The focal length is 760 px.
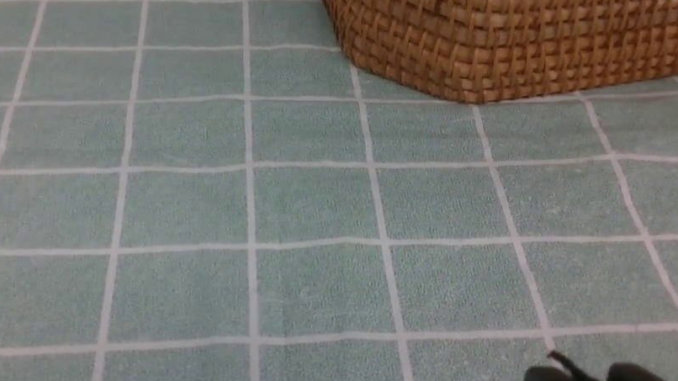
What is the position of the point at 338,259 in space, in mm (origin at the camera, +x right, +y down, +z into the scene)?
(0, 25, 269)

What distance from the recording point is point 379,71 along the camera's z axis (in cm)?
34.5

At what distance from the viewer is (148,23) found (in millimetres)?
367

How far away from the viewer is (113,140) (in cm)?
30.5

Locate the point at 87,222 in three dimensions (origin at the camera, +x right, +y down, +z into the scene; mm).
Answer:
(-91, 12, 272)

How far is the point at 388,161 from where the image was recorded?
308mm

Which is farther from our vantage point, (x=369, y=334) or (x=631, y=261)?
(x=631, y=261)

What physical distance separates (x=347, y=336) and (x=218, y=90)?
13.9 centimetres

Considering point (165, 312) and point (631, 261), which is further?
point (631, 261)

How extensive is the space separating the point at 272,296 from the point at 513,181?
0.111m

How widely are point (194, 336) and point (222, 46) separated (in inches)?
6.44

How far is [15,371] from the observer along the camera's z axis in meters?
0.226

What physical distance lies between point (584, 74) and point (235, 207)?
168 mm

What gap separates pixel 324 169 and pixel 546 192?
0.284 feet

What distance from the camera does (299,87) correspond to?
1.110ft

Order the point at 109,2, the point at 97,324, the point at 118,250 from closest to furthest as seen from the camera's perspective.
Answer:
the point at 97,324 < the point at 118,250 < the point at 109,2

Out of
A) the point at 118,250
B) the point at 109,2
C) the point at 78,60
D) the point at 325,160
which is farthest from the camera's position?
the point at 109,2

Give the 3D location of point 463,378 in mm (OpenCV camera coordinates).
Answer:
(39, 59, 238)

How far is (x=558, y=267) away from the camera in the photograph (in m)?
0.274

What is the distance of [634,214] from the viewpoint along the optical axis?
29.6cm

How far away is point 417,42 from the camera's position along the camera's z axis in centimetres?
32.5

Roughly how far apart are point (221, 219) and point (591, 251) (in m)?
0.135

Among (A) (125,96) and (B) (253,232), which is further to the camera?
(A) (125,96)
